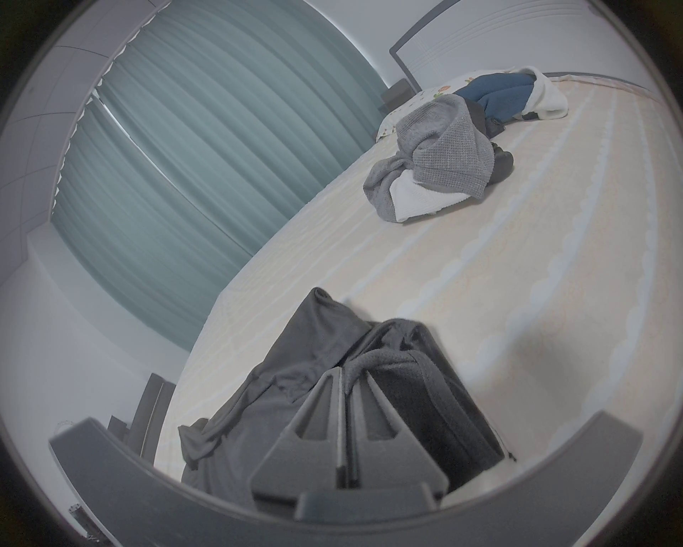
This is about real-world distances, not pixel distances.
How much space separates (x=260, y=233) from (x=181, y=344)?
1.837 m

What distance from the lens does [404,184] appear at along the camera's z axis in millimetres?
238

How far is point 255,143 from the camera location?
105.8cm

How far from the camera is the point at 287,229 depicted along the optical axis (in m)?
0.895

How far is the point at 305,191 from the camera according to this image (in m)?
1.307

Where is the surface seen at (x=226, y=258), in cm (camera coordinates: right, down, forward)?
(-96.4, -13.2, 140.8)

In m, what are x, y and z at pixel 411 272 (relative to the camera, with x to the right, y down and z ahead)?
(0.075, -0.001, 0.189)

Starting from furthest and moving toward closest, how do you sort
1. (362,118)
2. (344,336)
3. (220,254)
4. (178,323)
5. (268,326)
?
(178,323) > (220,254) > (362,118) > (268,326) > (344,336)

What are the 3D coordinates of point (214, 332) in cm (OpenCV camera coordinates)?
(-50.3, 23.2, 62.8)

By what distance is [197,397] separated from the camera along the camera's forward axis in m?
0.354

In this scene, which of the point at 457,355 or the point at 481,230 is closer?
the point at 457,355

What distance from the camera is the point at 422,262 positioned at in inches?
7.37

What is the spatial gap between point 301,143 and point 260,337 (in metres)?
1.332

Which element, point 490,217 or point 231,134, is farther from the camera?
point 231,134

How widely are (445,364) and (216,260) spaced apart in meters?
1.727

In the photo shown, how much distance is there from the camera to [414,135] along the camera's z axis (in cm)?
21.2

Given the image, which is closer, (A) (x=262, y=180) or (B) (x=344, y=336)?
(B) (x=344, y=336)

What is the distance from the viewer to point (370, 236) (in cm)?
29.2

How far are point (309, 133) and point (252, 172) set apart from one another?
497 millimetres

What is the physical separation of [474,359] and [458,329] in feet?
0.087

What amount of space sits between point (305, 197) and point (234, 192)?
539 mm

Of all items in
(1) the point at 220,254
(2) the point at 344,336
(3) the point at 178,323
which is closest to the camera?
(2) the point at 344,336

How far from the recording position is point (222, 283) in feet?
4.950
